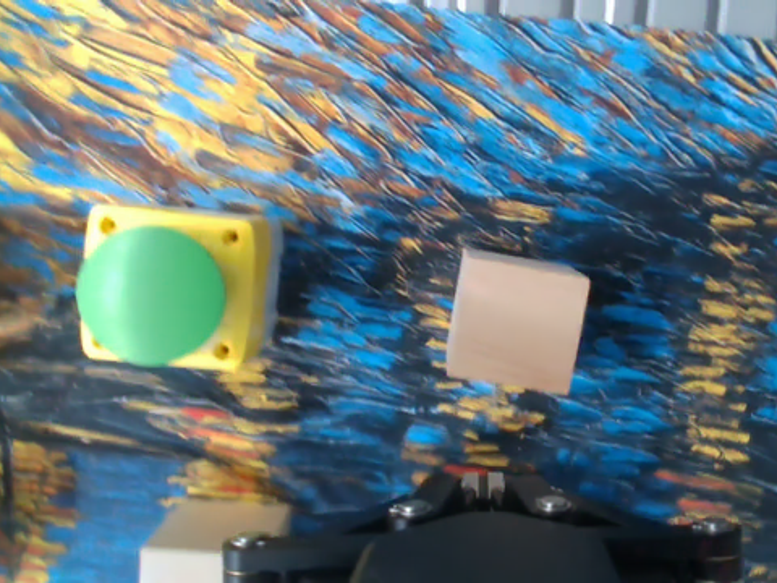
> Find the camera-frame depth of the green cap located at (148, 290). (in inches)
Estimated at 12.1 in.
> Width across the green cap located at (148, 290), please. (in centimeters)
Around 6.0 cm, I'd say.
